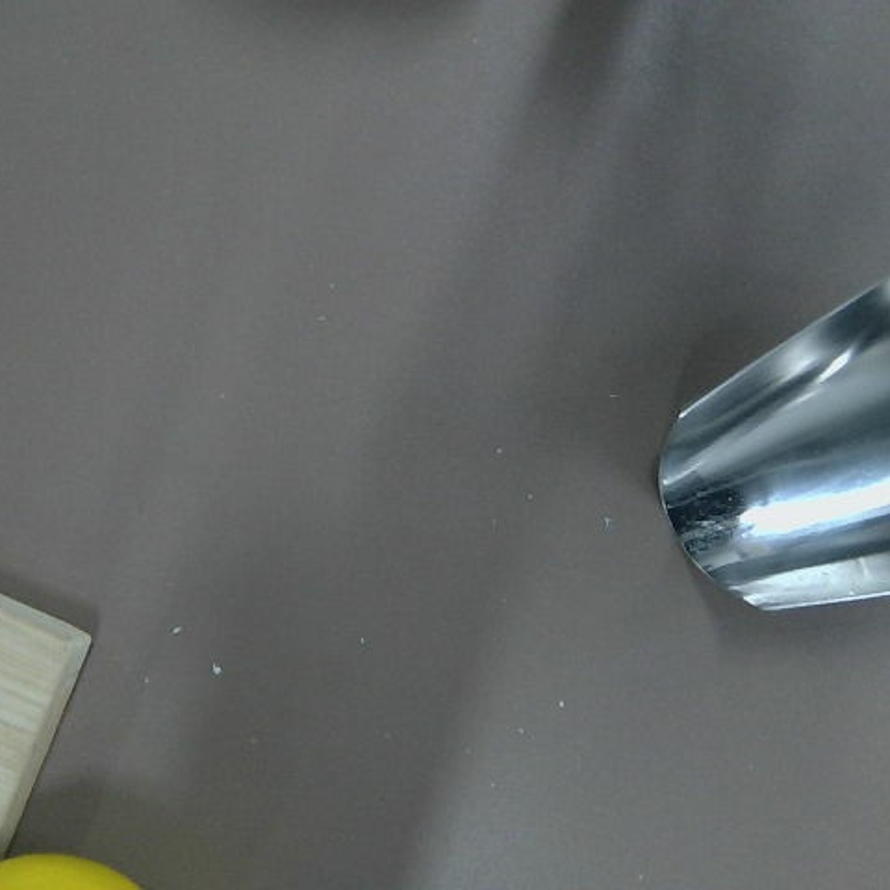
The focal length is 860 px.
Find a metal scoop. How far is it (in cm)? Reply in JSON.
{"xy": [861, 464], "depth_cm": 27.2}
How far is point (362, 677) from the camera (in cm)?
29.4
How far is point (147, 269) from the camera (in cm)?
30.8
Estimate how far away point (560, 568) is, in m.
0.292
